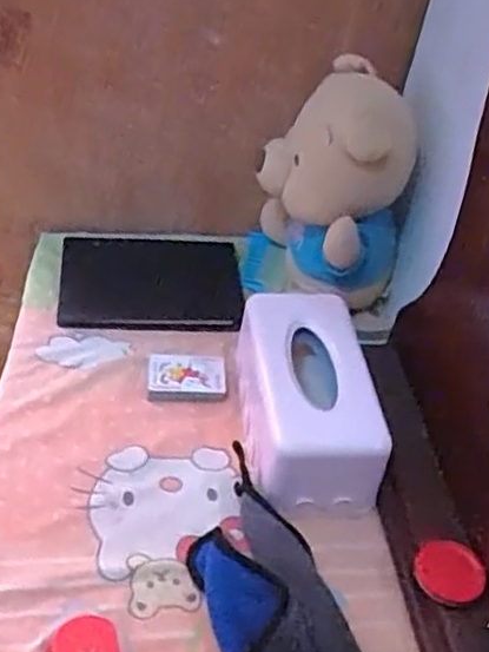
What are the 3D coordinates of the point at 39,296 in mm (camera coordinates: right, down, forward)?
(-260, -37, 994)

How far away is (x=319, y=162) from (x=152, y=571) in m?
0.462

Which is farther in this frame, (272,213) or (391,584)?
(272,213)

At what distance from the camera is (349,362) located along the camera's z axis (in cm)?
83.4

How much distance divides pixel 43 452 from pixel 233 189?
0.475m

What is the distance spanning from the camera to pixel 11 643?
2.186 ft

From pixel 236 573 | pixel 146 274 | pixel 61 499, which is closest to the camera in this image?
pixel 236 573

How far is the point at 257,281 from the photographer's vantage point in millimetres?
1074

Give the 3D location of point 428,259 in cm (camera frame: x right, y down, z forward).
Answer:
(22.9, -8.2, 99.9)

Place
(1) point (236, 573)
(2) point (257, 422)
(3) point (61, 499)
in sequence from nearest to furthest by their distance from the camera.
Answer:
(1) point (236, 573) < (3) point (61, 499) < (2) point (257, 422)

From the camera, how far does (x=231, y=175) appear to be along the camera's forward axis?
3.605 feet

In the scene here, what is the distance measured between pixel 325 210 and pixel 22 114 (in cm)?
45.2

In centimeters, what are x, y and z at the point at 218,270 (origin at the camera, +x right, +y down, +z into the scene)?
(-3.7, -7.7, 109.7)

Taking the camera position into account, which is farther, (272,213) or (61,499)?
(272,213)

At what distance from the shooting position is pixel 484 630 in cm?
68.7

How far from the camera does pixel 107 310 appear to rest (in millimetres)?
1015

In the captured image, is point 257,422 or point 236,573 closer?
point 236,573

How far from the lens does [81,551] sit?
0.739 metres

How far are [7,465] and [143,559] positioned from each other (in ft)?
0.600

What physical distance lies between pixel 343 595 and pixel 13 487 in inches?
13.58

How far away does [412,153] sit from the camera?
2.895 feet

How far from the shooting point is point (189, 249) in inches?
43.38

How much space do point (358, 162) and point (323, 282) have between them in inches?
8.19
